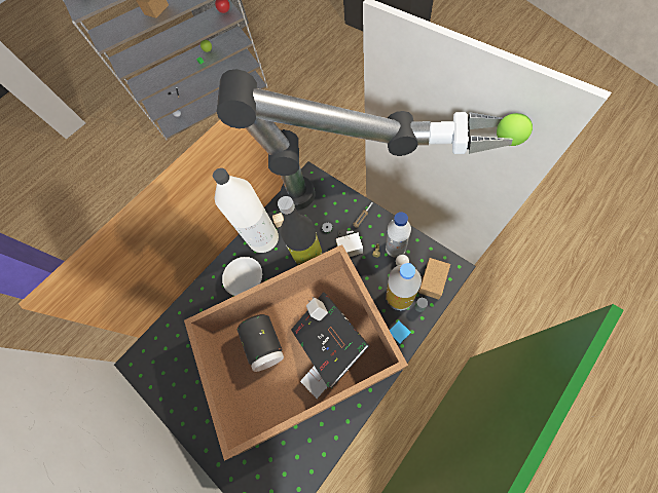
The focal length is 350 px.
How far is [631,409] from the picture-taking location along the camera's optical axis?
4.810 feet

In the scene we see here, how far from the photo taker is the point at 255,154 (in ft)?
3.899

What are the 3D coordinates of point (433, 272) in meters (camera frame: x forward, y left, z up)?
(0.844, -0.255, -0.064)

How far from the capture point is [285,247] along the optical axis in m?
0.961

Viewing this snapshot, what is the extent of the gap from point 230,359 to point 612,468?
1611mm

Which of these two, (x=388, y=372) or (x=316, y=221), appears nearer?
(x=388, y=372)

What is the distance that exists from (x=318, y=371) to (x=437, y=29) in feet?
2.709

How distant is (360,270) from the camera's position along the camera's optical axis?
2.984ft

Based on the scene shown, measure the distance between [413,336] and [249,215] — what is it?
482mm

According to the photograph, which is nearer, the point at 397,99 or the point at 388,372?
the point at 388,372

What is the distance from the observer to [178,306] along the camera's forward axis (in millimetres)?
925

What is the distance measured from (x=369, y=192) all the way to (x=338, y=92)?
107.1 centimetres

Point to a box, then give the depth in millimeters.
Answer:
(351,244), 901 millimeters

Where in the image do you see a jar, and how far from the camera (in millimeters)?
[260,342], 780 millimeters

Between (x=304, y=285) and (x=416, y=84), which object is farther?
(x=416, y=84)

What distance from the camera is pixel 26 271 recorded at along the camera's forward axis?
4.666 ft

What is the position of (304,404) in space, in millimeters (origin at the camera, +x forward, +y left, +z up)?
(794, 56, -363)

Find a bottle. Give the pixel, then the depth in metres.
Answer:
(402, 287), 0.715 metres

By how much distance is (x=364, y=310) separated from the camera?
864mm

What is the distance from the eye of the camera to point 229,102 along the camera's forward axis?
641 mm
